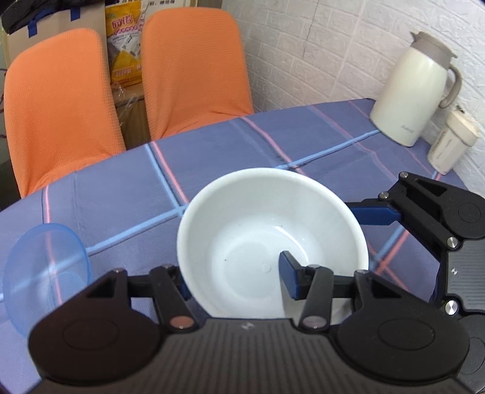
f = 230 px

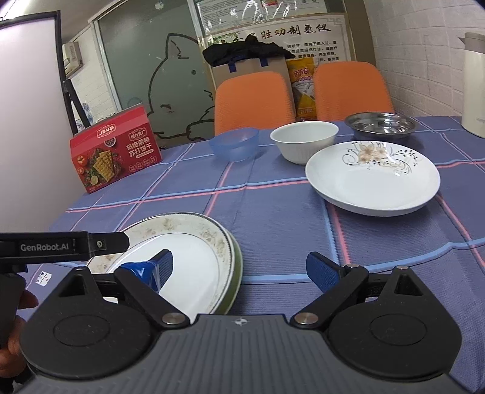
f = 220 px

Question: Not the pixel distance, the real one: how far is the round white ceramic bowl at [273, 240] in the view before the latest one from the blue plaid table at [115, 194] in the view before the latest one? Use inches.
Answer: 7 in

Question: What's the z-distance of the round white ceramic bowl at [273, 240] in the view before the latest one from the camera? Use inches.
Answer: 6 in

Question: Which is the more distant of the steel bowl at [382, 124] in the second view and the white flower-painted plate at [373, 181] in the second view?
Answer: the steel bowl

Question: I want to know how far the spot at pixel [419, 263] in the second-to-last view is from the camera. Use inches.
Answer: 9 in

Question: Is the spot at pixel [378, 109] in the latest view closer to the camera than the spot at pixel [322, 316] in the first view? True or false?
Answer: false

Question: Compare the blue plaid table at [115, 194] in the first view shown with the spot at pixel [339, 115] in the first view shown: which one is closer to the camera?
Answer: the blue plaid table at [115, 194] in the first view shown

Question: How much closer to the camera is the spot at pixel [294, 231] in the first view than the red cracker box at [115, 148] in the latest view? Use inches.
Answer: 13 in

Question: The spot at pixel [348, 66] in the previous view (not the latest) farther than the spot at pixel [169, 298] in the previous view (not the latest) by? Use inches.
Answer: 18 in

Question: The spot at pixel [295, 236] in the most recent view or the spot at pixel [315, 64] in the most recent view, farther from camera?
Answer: the spot at pixel [315, 64] in the most recent view

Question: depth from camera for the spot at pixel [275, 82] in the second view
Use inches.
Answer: 34 in

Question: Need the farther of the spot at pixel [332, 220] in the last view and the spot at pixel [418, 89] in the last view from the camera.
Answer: the spot at pixel [418, 89] in the last view

